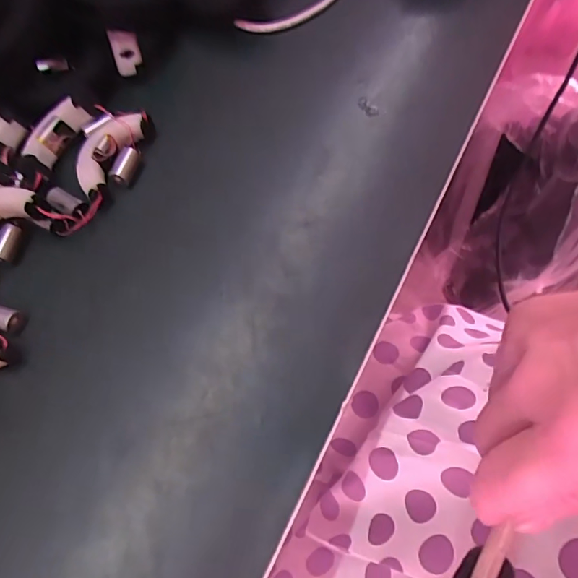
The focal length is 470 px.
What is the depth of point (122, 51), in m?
0.277
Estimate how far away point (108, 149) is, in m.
0.252
